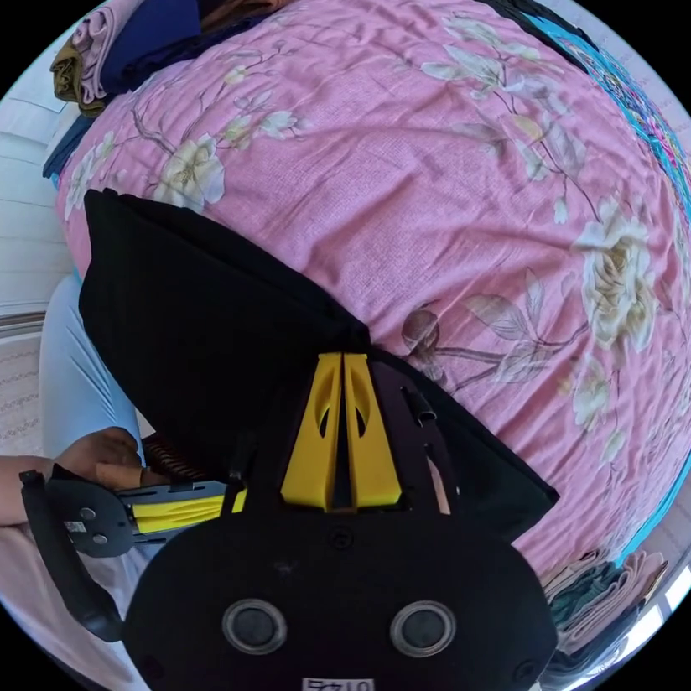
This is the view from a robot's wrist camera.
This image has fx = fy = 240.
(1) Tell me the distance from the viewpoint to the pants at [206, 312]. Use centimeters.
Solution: 14.4 centimeters or so.
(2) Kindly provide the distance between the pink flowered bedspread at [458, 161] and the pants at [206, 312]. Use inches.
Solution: My estimate is 8.0 inches.
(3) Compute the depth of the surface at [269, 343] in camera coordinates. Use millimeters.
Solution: Approximately 143 millimeters.
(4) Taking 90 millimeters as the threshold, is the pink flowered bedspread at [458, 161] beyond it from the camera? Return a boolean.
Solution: True
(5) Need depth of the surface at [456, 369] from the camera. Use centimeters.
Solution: Depth: 14.0 centimeters.
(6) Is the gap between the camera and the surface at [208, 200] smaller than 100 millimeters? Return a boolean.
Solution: False
